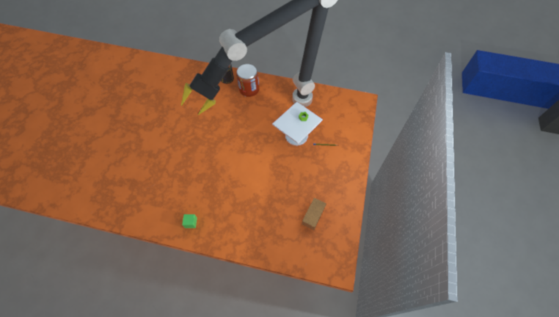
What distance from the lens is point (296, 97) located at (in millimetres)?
1310

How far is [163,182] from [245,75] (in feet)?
1.670

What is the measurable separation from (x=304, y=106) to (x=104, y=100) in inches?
32.73

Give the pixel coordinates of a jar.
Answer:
(248, 80)

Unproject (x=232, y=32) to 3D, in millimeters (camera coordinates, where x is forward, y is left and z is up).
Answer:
(965, 141, 379)

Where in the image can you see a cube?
(189, 221)

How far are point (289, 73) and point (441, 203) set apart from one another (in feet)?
6.260

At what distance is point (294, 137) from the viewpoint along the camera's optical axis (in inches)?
44.70

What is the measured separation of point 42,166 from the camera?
1.204 metres

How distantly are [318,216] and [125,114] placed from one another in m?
0.876

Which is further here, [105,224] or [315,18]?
[105,224]

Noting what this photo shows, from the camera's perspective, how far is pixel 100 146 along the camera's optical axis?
124.3 centimetres

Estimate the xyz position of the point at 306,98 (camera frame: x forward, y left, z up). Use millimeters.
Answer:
(1305, -111, 246)

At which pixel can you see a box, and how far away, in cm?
(313,213), 106.3 cm

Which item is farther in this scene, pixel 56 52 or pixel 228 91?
pixel 56 52

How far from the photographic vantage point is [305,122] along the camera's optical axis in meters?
1.166

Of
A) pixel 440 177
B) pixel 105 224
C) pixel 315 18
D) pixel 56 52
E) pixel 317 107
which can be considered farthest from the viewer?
pixel 56 52

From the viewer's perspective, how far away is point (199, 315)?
5.607 ft

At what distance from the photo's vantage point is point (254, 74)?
4.168 ft

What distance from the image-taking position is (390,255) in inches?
49.86
